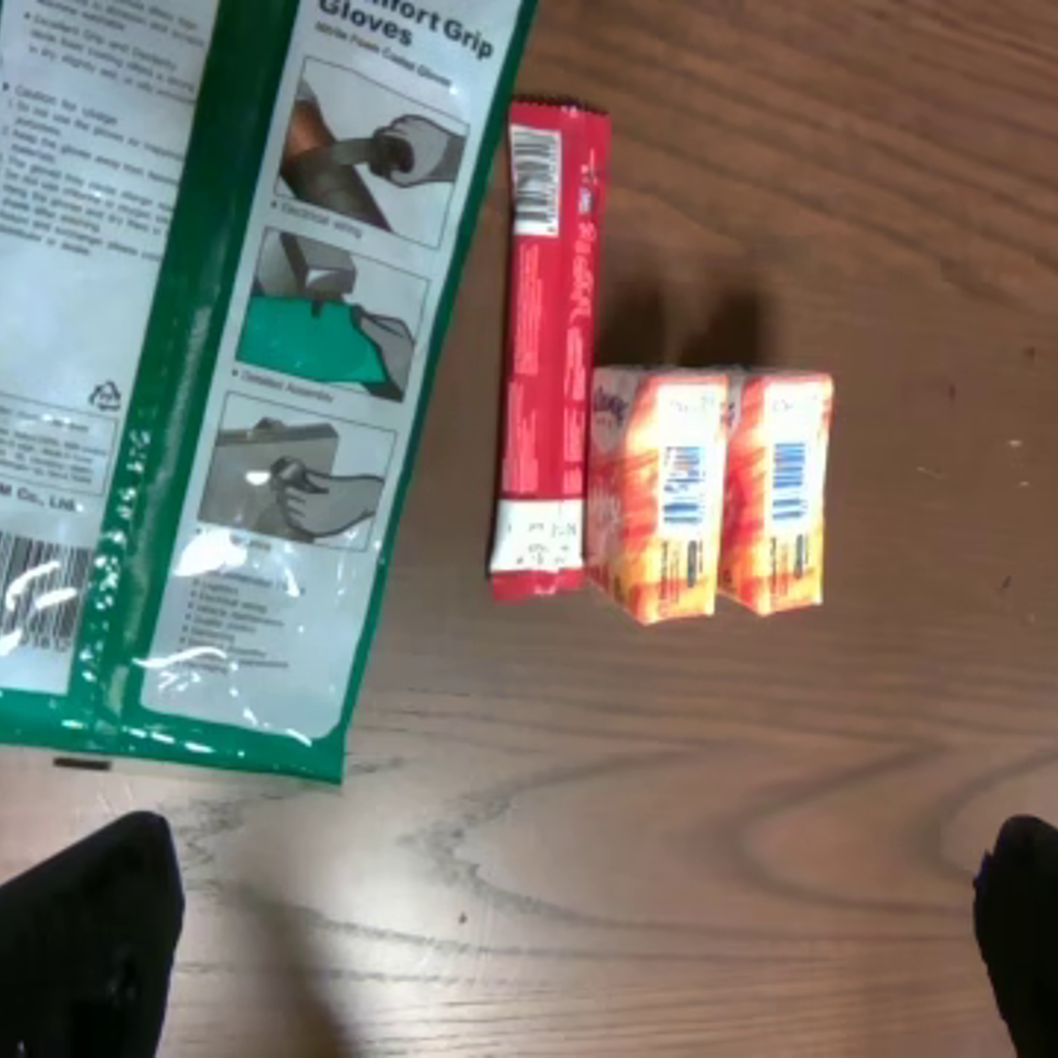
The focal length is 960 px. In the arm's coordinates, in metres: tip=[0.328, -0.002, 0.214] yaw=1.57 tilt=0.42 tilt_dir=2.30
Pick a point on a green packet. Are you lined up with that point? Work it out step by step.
Green packet: at (227, 157)
Going straight down, the gripper lands at: (352, 524)
Offset right in the image ≈ -0.031 m
Offset up in the image ≈ 0.104 m
Image right, in the arm's axes = (cos(yaw), sin(yaw)) = (cos(1.57), sin(1.57)) = (0.001, 1.000)
Image up, in the arm's axes = (-sin(yaw), cos(yaw)) = (-1.000, 0.001)
Move = offset right × image right + offset up × image up = -0.031 × (0.001, 1.000) + 0.104 × (-1.000, 0.001) = (-0.104, -0.031) m
Goal = tip + move = (0.328, -0.002) + (-0.104, -0.031) = (0.224, -0.033) m
Length of the move = √((-0.104)² + (-0.031)²) = 0.109 m
Lined up (within 0.02 m)? 0.109 ≥ 0.02, so no
